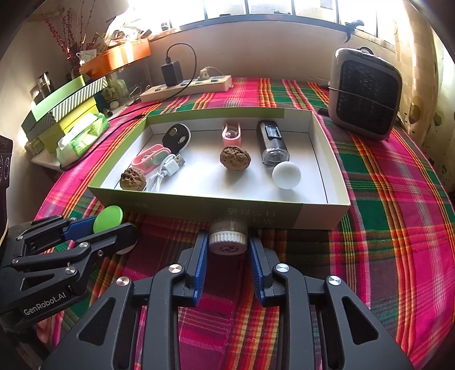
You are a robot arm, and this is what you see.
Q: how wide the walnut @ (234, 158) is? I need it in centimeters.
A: About 3.0 cm across.
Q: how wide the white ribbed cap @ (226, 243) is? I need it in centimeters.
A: About 2.3 cm across.
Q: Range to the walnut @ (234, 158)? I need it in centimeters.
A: 16.1 cm.
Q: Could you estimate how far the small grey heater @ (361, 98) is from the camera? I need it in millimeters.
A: It's roughly 164 mm from the lens.
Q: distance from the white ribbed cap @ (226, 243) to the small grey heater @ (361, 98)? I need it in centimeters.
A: I'd say 25.5 cm.
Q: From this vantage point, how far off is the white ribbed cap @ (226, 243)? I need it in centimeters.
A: Roughly 10.4 cm.
